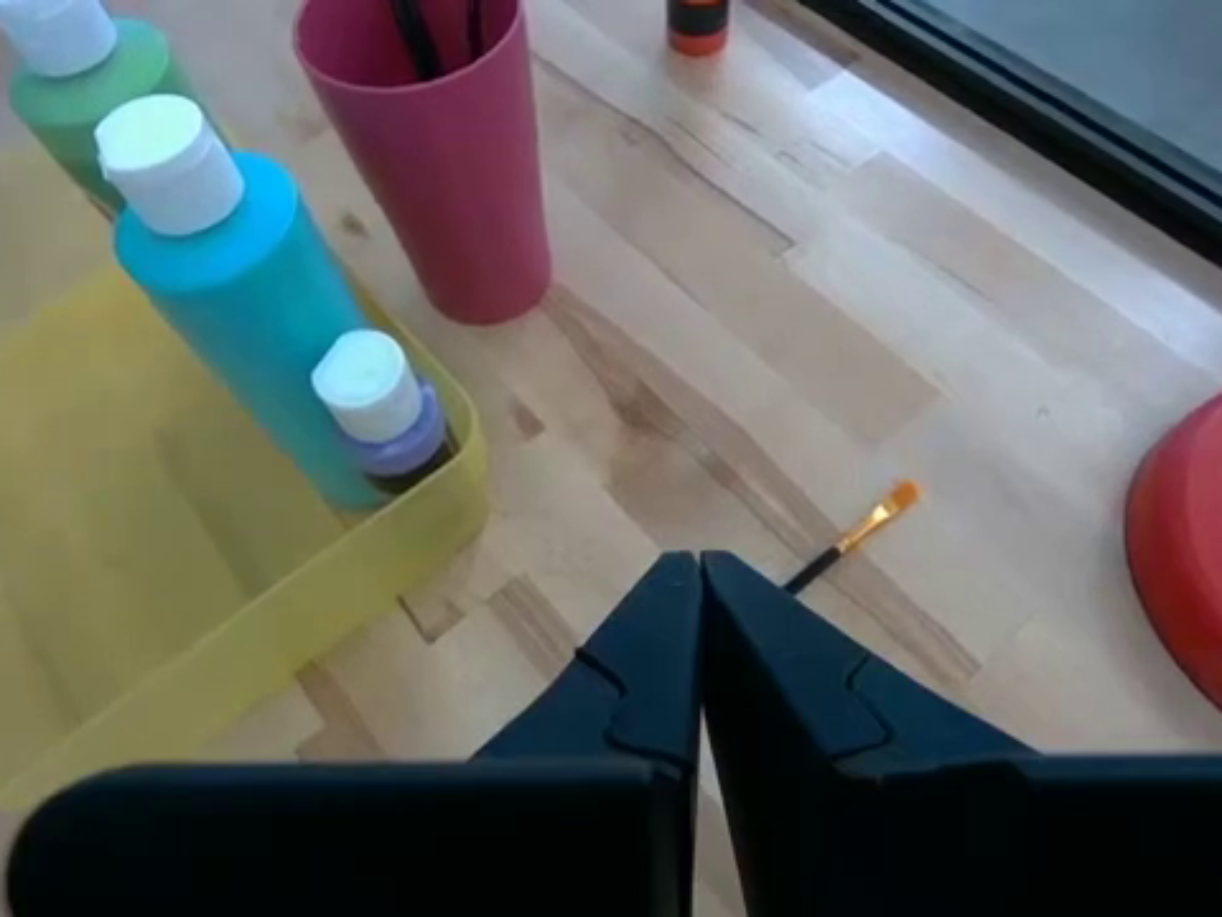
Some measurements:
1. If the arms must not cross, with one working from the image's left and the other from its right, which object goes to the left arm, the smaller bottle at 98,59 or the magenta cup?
the smaller bottle
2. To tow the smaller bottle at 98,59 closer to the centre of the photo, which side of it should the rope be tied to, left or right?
right
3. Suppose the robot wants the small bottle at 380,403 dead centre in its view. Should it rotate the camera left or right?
left
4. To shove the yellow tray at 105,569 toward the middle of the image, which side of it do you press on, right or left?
left
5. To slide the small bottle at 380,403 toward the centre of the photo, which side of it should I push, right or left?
left
